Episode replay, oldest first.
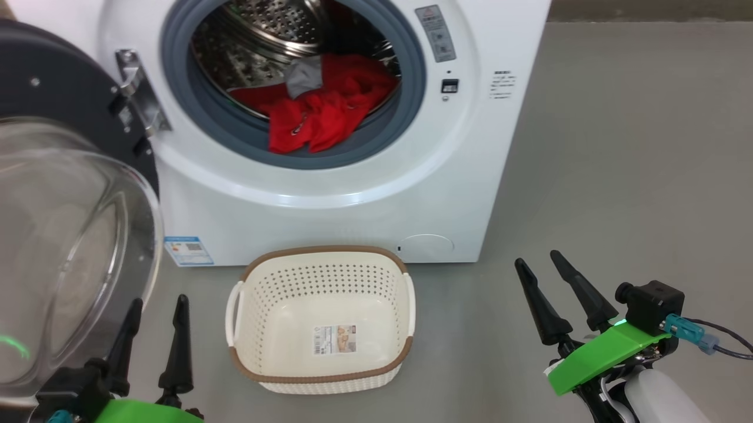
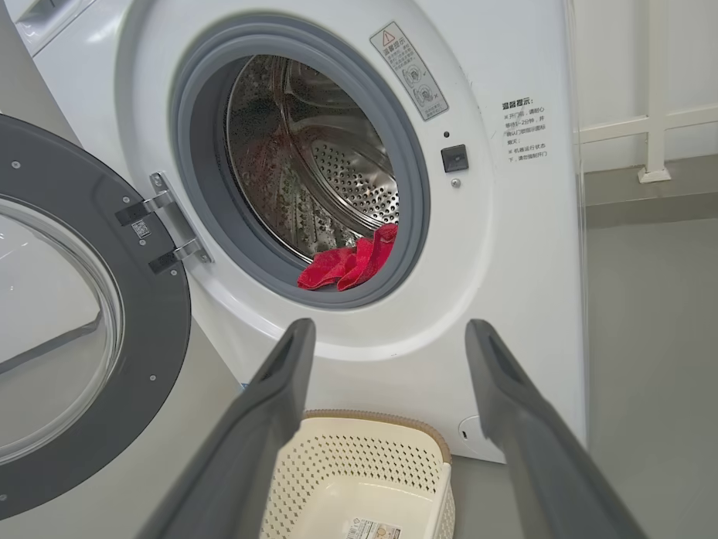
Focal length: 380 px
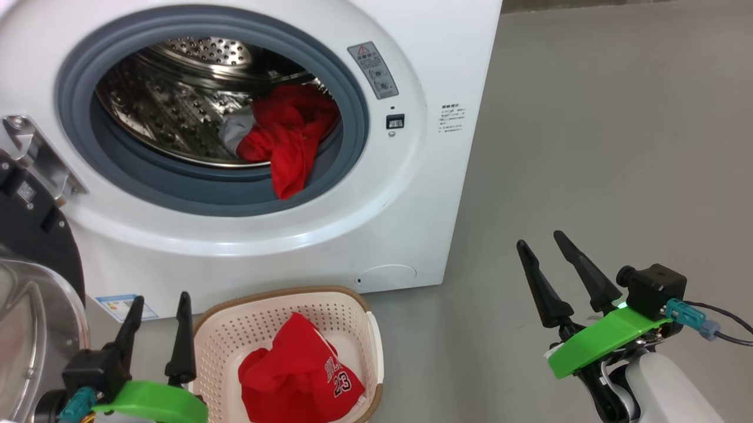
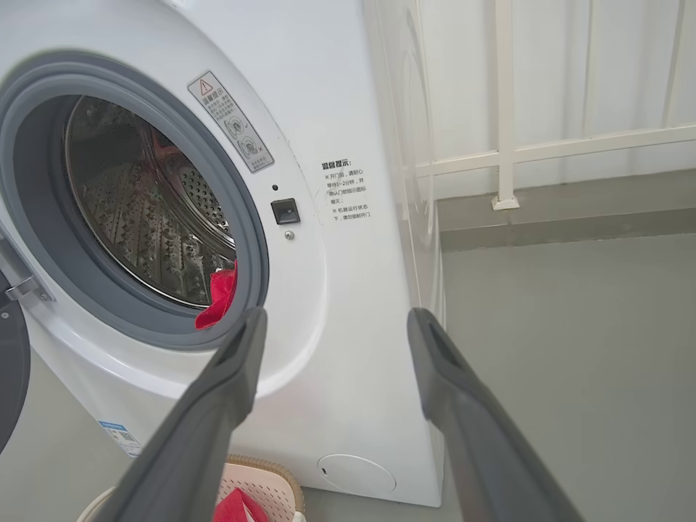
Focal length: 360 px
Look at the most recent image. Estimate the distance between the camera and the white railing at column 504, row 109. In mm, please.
From where the picture was taken, the white railing at column 504, row 109 is about 892 mm away.
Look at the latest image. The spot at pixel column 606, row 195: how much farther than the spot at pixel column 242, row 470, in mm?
Along the depth axis, the spot at pixel column 606, row 195 lies beyond the spot at pixel column 242, row 470 by 513 mm.
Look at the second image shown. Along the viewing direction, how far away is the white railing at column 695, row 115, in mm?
The white railing at column 695, row 115 is at a depth of 800 mm.
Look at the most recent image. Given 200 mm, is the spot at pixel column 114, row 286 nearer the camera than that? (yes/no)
No.
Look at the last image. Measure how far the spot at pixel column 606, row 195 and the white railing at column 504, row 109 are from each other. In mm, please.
The distance separating the spot at pixel column 606, row 195 and the white railing at column 504, row 109 is roughly 369 mm.
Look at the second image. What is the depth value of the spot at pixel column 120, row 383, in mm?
In camera coordinates, the spot at pixel column 120, row 383 has a depth of 487 mm.
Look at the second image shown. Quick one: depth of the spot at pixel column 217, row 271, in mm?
The camera's distance to the spot at pixel column 217, row 271 comes out to 574 mm.
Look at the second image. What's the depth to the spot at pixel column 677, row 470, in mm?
The depth of the spot at pixel column 677, row 470 is 445 mm.
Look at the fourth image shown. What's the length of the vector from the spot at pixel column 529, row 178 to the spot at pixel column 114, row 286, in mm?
The spot at pixel column 529, row 178 and the spot at pixel column 114, row 286 sit about 1065 mm from each other.
